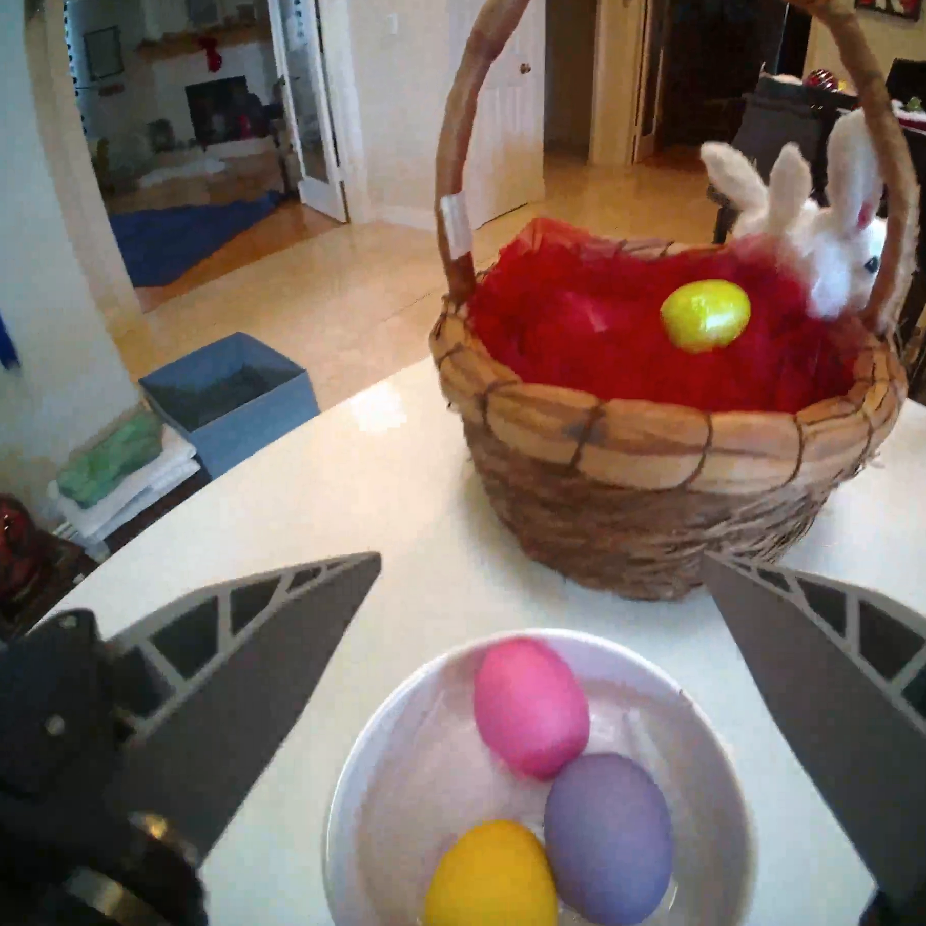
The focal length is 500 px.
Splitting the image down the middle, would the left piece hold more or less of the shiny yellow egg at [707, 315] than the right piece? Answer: less
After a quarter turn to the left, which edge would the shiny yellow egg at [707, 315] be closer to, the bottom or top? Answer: top
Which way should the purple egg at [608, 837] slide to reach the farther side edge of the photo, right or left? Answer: left
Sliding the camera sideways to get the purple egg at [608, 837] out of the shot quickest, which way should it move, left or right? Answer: left
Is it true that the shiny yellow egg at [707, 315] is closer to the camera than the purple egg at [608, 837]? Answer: no
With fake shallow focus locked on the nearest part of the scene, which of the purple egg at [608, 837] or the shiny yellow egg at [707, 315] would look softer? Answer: the shiny yellow egg
